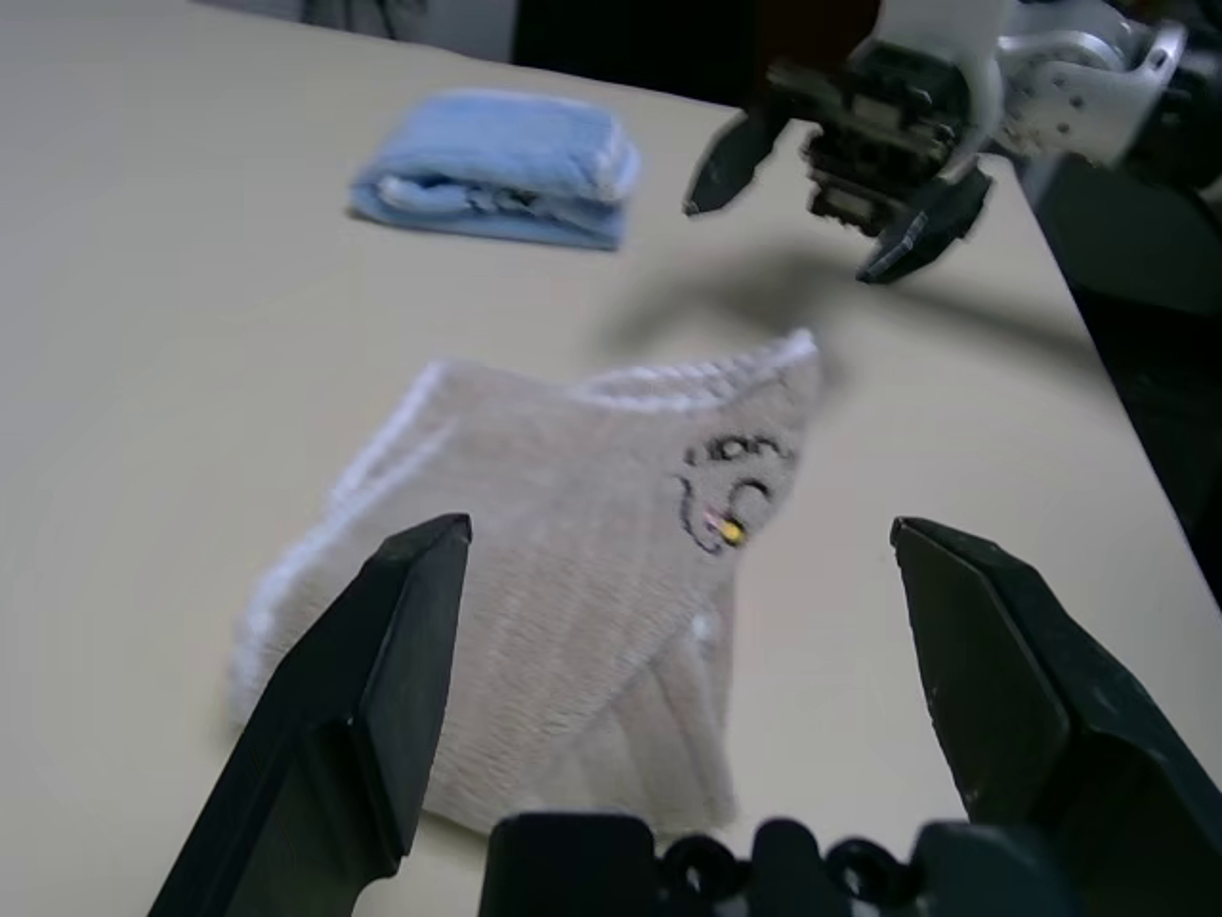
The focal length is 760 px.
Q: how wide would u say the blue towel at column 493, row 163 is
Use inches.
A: around 5.7 inches
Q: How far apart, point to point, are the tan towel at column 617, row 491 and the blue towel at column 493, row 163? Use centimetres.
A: around 26.7 centimetres
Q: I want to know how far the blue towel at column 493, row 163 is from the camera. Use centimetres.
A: around 41.5 centimetres
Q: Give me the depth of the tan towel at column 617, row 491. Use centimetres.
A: around 22.4 centimetres
